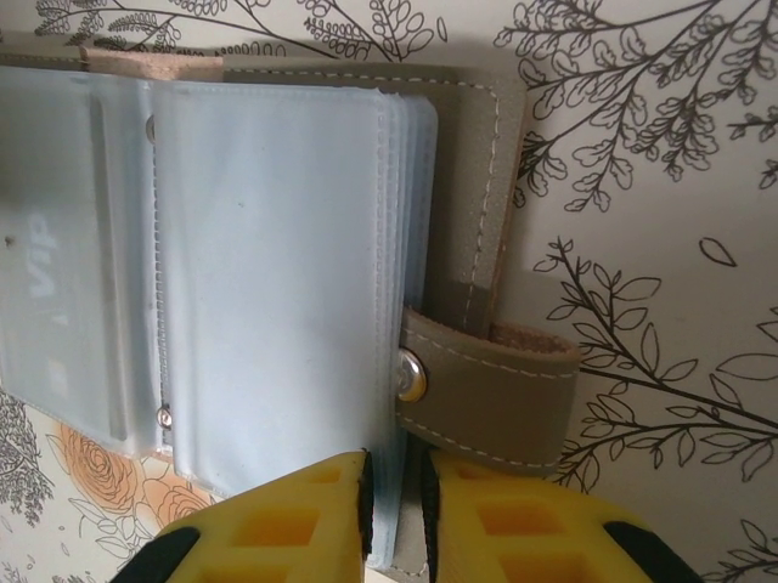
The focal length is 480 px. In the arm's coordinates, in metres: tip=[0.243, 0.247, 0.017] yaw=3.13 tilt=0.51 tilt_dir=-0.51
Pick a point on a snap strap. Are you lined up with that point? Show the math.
Snap strap: pixel (486, 389)
Spot straight below the gripper: (398, 471)
Gap right in the picture ~ 0.019 m
Gap up in the picture ~ 0.023 m
Picture right, in the arm's axes = (cos(yaw), sin(yaw)) = (cos(3.13), sin(3.13)) = (-1.000, 0.012)
Picture up, in the arm's axes = (-sin(yaw), cos(yaw)) = (-0.012, -1.000)
Move = gap right * picture right + gap up * picture up = 0.019 * (-1.000, 0.012) + 0.023 * (-0.012, -1.000) = (-0.019, -0.023) m
New position = tip + move = (0.243, 0.247) + (-0.019, -0.023) = (0.224, 0.224) m
Length of the move = sqrt((-0.019)**2 + (-0.023)**2) = 0.030 m
Lined up (within 0.02 m)? 0.030 >= 0.02, so no
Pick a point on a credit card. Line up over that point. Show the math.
Credit card: pixel (37, 279)
Spot straight below the gripper: (398, 471)
Gap right in the picture ~ -0.103 m
Gap up in the picture ~ 0.032 m
Picture right, in the arm's axes = (cos(yaw), sin(yaw)) = (cos(3.13), sin(3.13)) = (-1.000, 0.012)
Picture up, in the arm's axes = (-sin(yaw), cos(yaw)) = (-0.012, -1.000)
Move = gap right * picture right + gap up * picture up = -0.103 * (-1.000, 0.012) + 0.032 * (-0.012, -1.000) = (0.103, -0.033) m
New position = tip + move = (0.243, 0.247) + (0.103, -0.033) = (0.346, 0.214) m
Length of the move = sqrt(0.103**2 + (-0.033)**2) = 0.108 m
Already lined up (within 0.02 m)? 0.108 >= 0.02, so no
